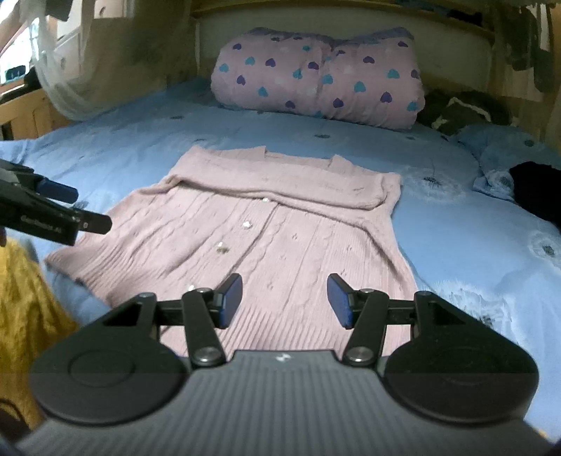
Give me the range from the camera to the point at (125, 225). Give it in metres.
About 0.313 metres from the camera.

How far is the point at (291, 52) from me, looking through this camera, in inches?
Looks like 34.9 inches.

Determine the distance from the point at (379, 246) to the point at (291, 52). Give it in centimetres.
Close to 91.3 centimetres.

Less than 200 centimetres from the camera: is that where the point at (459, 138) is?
Yes.

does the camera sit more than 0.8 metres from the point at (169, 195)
No.

